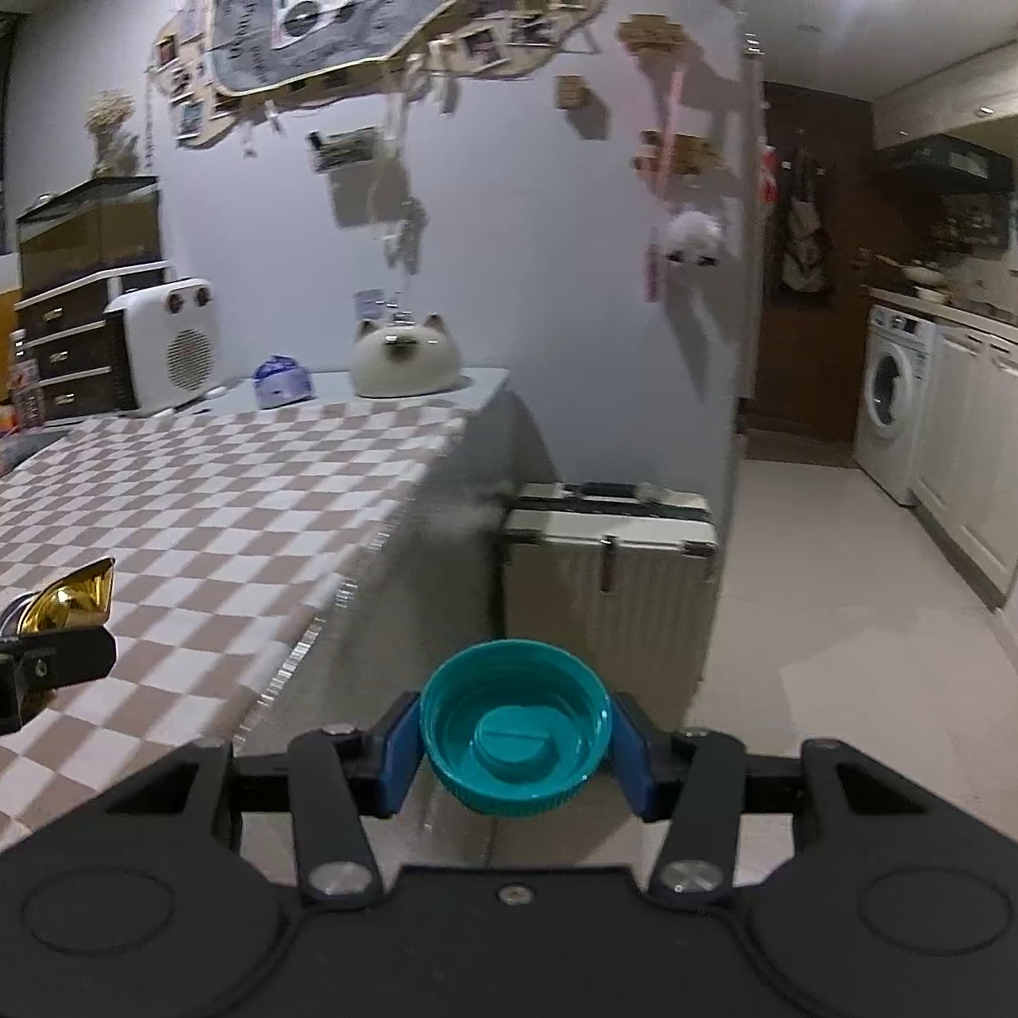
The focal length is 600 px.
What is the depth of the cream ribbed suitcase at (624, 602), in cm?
98.7
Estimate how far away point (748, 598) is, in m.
1.71
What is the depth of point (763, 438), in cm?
299.1
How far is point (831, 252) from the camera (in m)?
2.47
